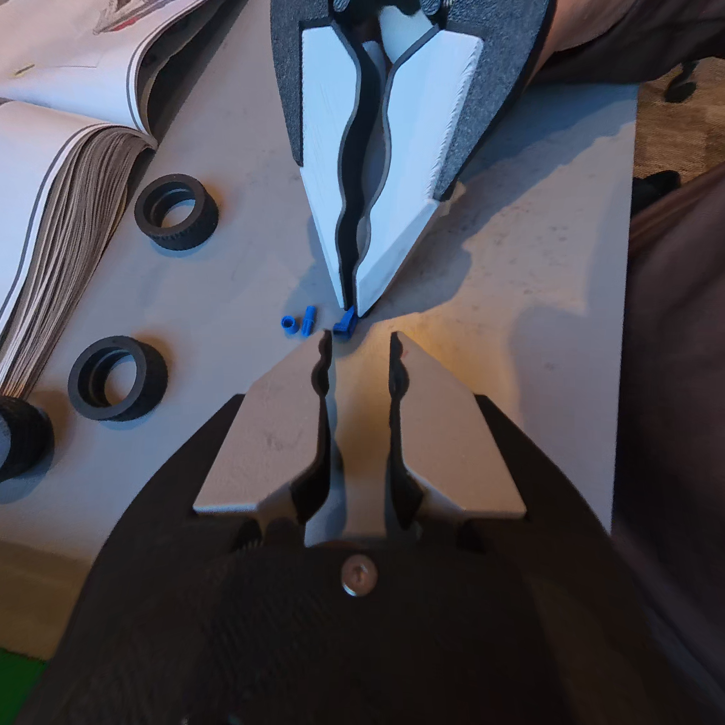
* **closer: the spot at (4, 60) or the desk located at (549, 313):** the desk located at (549, 313)
* **closer: the spot at (404, 495) or the spot at (687, 489):** the spot at (404, 495)
* **closer: the spot at (70, 206) or the spot at (351, 161):** the spot at (351, 161)
* **distance camera to the spot at (6, 117):** 16.8 cm
* **depth to the spot at (698, 192):** 15.3 cm
